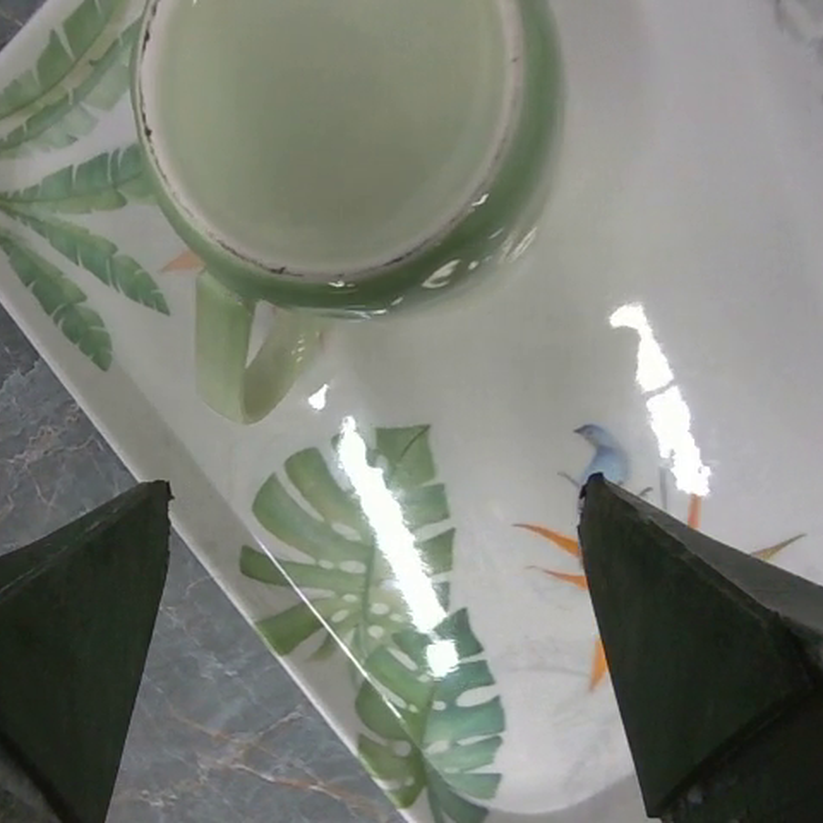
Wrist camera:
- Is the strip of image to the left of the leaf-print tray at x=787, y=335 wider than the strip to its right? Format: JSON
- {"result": "yes"}
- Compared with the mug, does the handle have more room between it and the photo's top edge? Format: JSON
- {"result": "yes"}
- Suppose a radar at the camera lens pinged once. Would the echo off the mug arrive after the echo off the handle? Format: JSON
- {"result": "no"}
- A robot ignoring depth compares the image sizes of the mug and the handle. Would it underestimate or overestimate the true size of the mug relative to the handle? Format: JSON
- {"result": "overestimate"}
